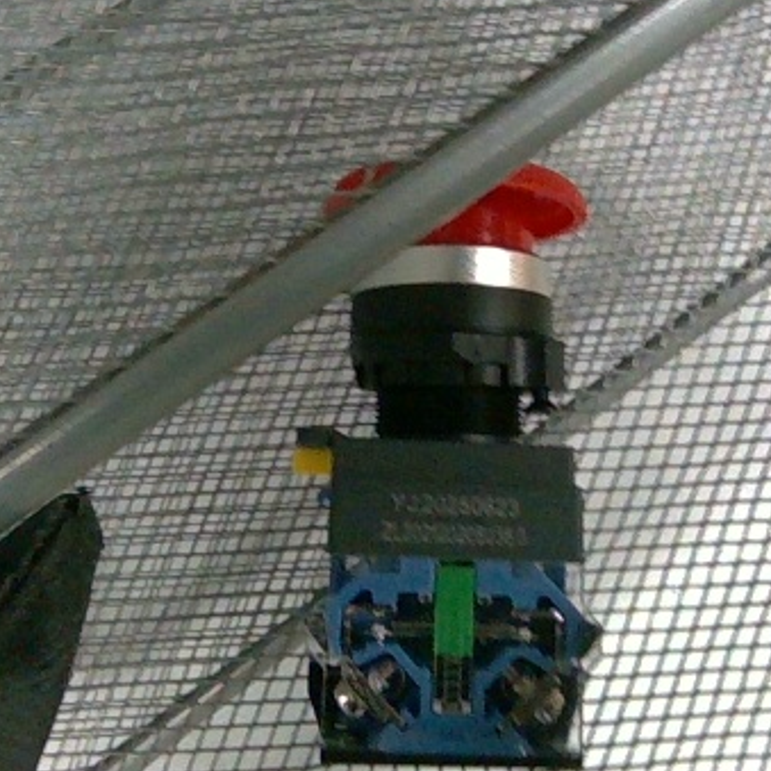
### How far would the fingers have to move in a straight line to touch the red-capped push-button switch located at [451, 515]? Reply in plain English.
The red-capped push-button switch located at [451, 515] is located 0.5 inches from the end effector's fingertips.

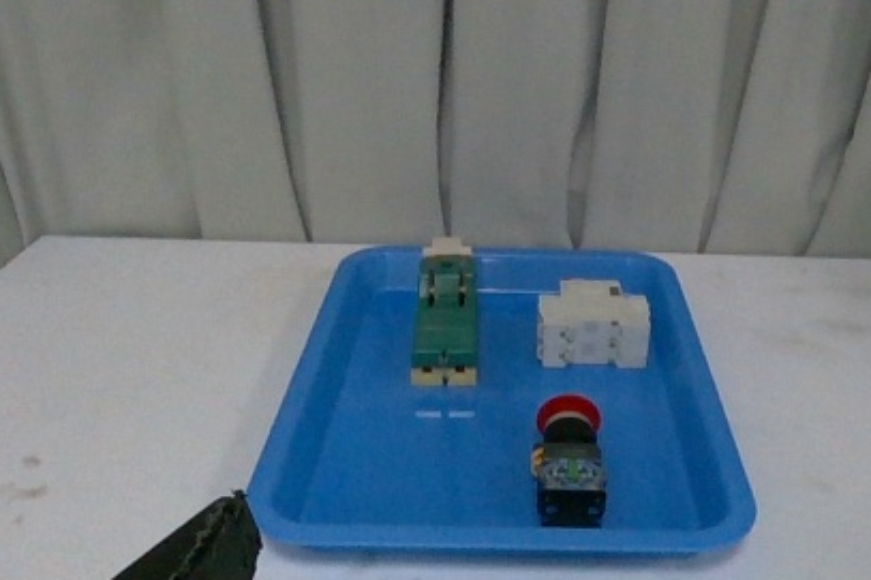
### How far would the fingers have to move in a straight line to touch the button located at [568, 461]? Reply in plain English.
The button located at [568, 461] is located 13.9 inches from the end effector's fingertips.

